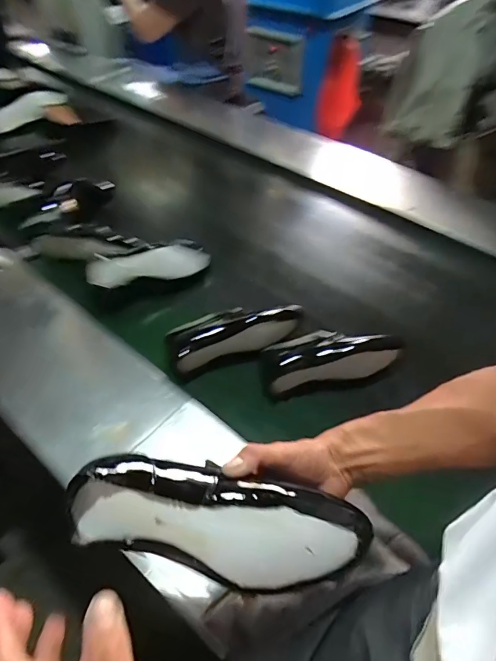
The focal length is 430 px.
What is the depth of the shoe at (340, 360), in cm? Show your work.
Edge pixels: (260, 373), (401, 342)
True span across the view ≈ 26.8 cm
Span in pixels = √((401 − 260)² + (373 − 342)²) = 144 px
Depth = focal length × true span / span in pixels = 430 × 26.8 / 144 = 80.0 cm
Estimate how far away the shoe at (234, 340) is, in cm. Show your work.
Edge pixels: (167, 357), (302, 308)
True span across the view ≈ 28.0 cm
Span in pixels = √((302 − 167)² + (357 − 308)²) = 144 px
Depth = focal length × true span / span in pixels = 430 × 28.0 / 144 = 83.6 cm
